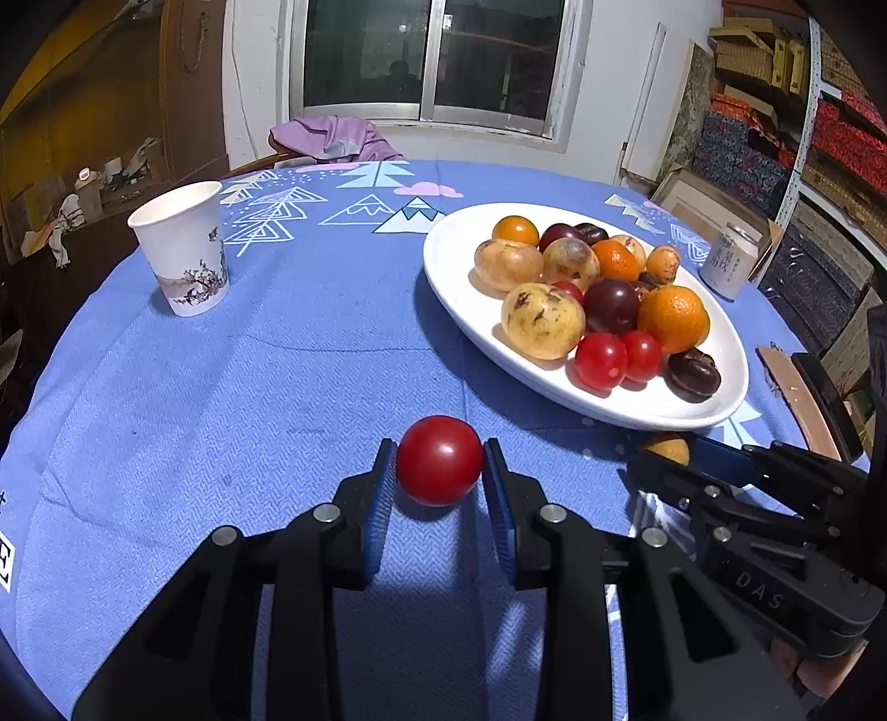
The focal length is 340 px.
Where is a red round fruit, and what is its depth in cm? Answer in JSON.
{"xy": [645, 351], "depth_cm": 16.7}
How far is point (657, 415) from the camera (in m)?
0.166
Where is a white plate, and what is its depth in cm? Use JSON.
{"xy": [549, 381], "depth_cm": 13.8}
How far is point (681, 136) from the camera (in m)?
1.010
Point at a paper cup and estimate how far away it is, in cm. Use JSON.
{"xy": [177, 229], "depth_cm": 15.2}
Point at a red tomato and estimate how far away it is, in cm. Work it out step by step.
Position in the image: (438, 451)
Endpoints: (439, 415), (439, 506)
Size in pixels = 506 - 415 = 91 px
Physical size ≈ 3.2 cm
Distance = focal length * physical size / size in pixels = 340 * 3.2 / 91 = 12.0 cm
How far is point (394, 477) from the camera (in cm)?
11.2
